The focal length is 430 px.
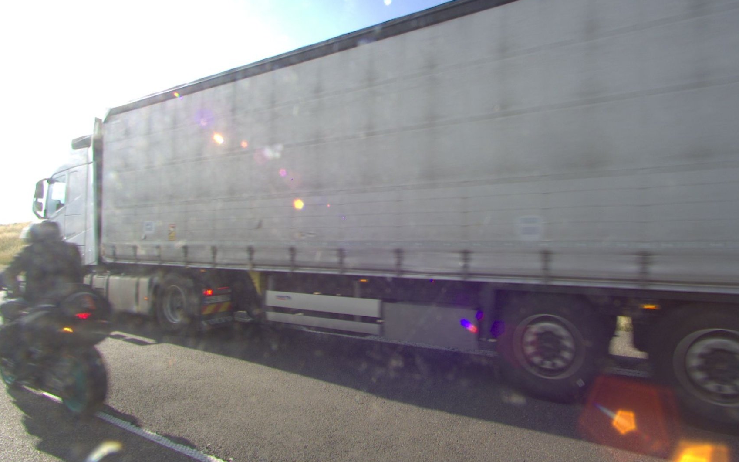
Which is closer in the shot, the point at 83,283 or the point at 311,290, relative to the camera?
the point at 83,283

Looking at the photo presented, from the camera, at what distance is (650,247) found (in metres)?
3.52

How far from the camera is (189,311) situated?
7.08 metres

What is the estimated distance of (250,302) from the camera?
720 centimetres

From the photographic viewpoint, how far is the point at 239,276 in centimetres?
731

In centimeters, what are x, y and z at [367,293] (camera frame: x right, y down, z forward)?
(-2, 79, 560)

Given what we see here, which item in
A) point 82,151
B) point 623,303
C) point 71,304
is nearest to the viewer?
point 71,304

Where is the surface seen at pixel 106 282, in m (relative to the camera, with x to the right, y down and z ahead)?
(-2.26, 0.42, 3.71)

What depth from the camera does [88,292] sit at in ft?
11.1

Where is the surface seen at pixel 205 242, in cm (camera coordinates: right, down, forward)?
(-251, 18, 659)

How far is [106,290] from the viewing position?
343cm

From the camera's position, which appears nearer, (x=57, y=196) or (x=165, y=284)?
(x=165, y=284)

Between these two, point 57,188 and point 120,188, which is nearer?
point 120,188

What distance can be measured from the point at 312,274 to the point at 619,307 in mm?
3562

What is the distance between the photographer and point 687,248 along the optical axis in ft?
11.1

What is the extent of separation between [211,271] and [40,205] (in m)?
4.43

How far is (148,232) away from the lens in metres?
7.35

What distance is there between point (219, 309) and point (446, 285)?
3.66 metres

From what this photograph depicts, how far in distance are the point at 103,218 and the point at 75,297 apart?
5444 mm

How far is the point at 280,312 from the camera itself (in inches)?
278

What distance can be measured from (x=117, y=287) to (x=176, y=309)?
375cm

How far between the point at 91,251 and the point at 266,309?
360 cm

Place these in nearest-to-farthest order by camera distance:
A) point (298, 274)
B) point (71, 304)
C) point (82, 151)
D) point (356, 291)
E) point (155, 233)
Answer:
1. point (71, 304)
2. point (356, 291)
3. point (298, 274)
4. point (155, 233)
5. point (82, 151)
